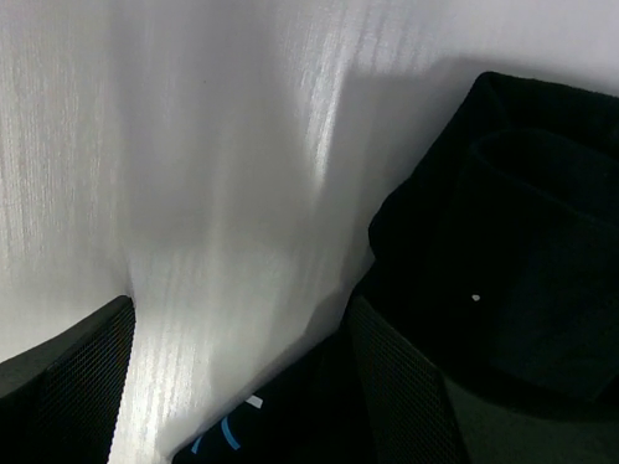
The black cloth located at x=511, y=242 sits 7.6 cm from the gripper's fingertips.
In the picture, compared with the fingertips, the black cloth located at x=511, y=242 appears higher.
